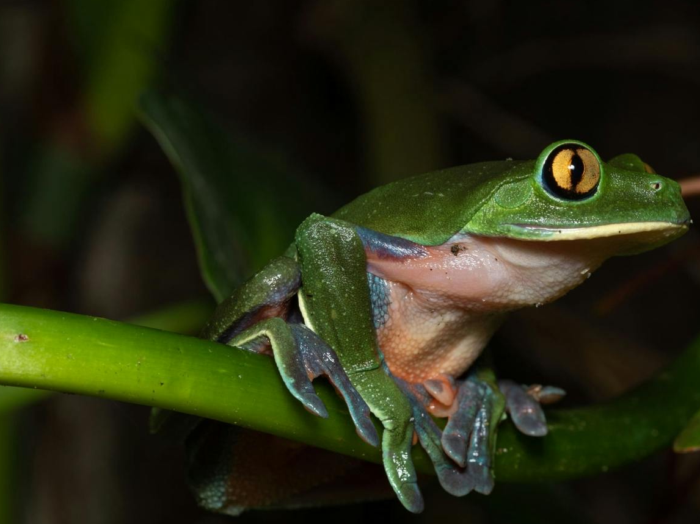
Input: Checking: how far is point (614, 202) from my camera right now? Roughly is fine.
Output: The depth is 21 cm.
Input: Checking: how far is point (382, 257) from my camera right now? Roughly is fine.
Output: The depth is 22 cm.
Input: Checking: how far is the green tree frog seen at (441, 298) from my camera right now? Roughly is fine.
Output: The depth is 22 cm.
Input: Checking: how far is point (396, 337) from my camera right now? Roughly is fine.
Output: The depth is 23 cm.
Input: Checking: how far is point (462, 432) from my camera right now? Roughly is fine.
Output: The depth is 21 cm.
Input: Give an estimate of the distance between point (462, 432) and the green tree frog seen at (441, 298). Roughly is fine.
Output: approx 2 cm
